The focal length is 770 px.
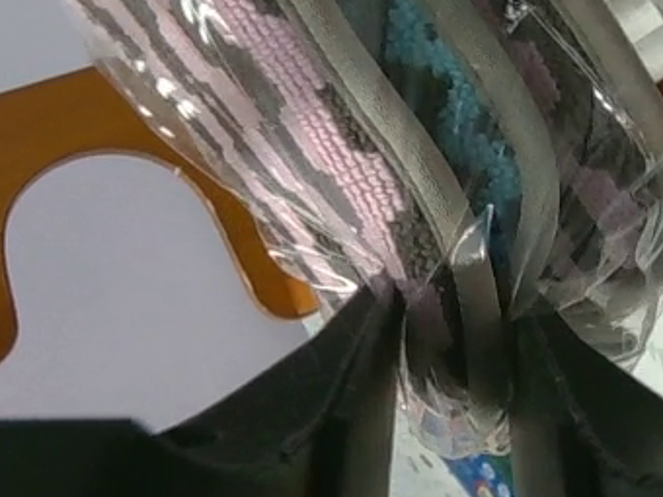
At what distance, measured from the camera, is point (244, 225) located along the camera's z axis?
38.4 centimetres

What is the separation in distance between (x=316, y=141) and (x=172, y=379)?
86.8cm

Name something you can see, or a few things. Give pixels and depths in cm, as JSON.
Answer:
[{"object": "zigzag pad pack", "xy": [307, 47], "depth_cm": 11.3}]

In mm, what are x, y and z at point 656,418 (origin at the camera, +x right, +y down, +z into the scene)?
(33, 18, 76)

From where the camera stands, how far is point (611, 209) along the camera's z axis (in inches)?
4.79

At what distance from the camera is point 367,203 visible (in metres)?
0.12

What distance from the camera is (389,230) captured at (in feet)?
0.39

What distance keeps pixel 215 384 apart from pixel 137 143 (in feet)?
2.07

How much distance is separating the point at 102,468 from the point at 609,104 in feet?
0.34

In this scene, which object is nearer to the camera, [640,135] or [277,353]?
[640,135]

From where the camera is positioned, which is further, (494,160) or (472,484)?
(472,484)

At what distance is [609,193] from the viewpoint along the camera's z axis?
121 mm

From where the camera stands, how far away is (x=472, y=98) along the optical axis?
0.11 m

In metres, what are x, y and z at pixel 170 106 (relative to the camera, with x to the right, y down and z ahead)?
(-0.029, -0.026, 0.145)

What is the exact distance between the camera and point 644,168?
0.12m

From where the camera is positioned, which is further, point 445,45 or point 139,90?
point 139,90

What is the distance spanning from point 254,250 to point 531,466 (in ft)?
0.96

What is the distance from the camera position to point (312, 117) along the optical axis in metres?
0.12
